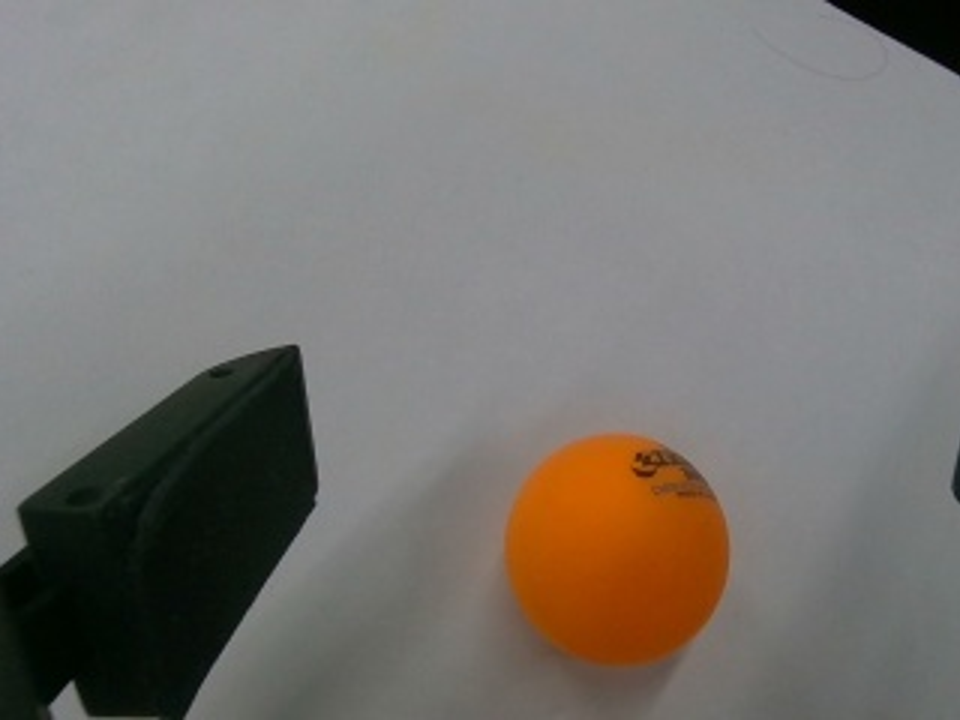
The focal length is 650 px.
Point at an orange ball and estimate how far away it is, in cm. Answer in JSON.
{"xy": [619, 547], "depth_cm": 10.4}
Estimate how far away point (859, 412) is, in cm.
16.5
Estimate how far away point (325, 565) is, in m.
0.126
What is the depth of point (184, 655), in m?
0.062
